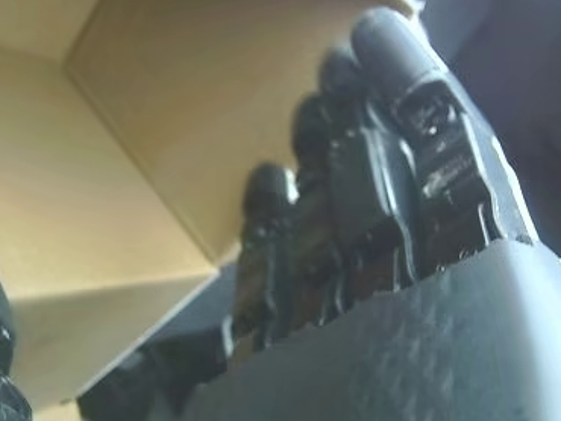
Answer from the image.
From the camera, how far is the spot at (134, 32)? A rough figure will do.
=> about 270 mm
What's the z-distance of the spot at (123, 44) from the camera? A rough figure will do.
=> about 273 mm
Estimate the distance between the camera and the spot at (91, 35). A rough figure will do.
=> about 284 mm
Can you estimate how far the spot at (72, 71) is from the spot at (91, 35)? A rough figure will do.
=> about 24 mm
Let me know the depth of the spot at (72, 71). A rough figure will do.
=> about 292 mm
